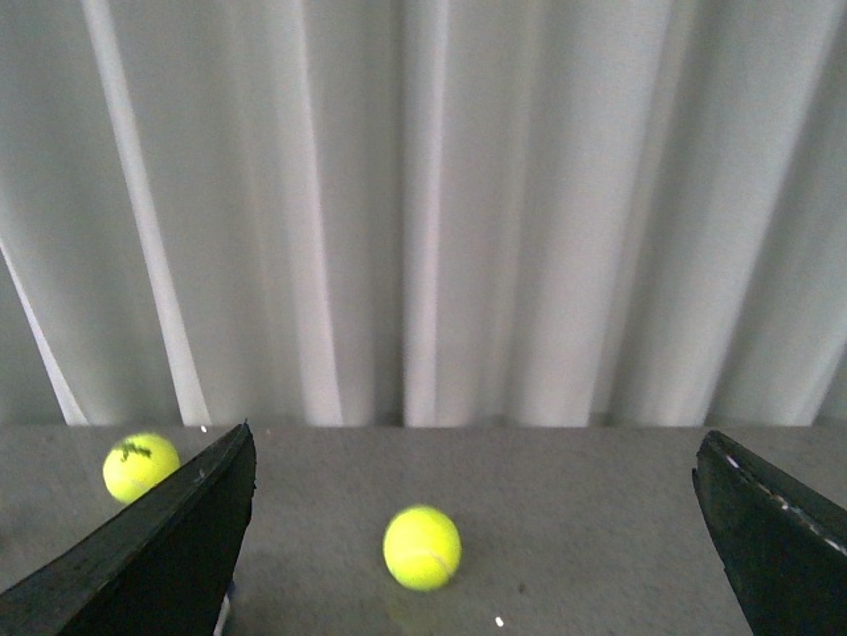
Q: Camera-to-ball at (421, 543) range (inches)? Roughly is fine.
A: About 17 inches from the camera.
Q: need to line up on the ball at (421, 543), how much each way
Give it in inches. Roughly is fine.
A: It needs 0 inches left and 12 inches down.
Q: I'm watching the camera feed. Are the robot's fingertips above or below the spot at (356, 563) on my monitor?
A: The robot's fingertips appear above the spot at (356, 563) in the image.
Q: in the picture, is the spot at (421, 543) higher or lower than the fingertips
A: The spot at (421, 543) is lower in the picture.
